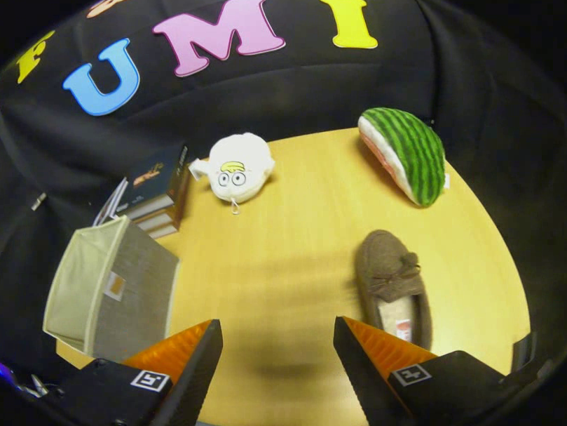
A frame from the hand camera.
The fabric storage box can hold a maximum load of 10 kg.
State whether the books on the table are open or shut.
The books are shut.
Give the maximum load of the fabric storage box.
The fabric storage box can hold a maximum load of 10 kg.
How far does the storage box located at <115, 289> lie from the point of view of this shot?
Estimated at 251 millimetres.
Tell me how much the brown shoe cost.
I can't tell the price of the brown shoe from the photo.
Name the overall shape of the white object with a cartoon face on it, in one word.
Round
